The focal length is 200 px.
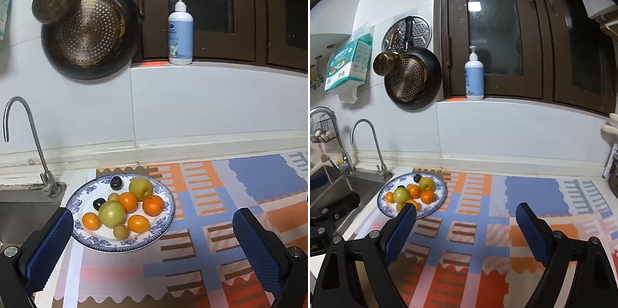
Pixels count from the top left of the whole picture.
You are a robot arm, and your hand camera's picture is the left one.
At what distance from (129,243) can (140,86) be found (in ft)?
1.105

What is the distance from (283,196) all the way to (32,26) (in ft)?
2.300

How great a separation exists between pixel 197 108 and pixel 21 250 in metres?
0.486

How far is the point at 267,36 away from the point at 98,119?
0.551 metres

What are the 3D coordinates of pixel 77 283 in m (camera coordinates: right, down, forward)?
(-0.115, 0.195, 0.245)

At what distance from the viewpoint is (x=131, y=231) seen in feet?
1.092

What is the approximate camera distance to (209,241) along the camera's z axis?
0.313 meters

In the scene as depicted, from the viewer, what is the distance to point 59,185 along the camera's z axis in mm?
476

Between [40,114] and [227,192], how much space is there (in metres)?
0.488

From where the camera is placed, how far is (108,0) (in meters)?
0.307

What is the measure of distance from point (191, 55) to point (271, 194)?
375mm

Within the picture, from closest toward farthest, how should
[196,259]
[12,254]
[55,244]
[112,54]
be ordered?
[12,254] → [55,244] → [196,259] → [112,54]

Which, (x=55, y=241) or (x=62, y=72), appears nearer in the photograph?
(x=55, y=241)

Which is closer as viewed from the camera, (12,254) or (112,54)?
(12,254)

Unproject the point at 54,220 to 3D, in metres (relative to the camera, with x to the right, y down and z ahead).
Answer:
(-0.050, 0.034, 0.090)

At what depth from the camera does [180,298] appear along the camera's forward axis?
227 millimetres

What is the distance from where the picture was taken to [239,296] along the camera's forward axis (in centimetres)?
21.6

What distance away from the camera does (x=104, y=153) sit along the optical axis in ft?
1.682

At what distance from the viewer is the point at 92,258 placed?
28.7 centimetres

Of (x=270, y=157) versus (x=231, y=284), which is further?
(x=270, y=157)

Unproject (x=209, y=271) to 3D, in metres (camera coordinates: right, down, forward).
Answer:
(0.084, 0.177, 0.261)

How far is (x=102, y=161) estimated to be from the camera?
0.522 m

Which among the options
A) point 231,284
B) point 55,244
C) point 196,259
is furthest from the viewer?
point 196,259
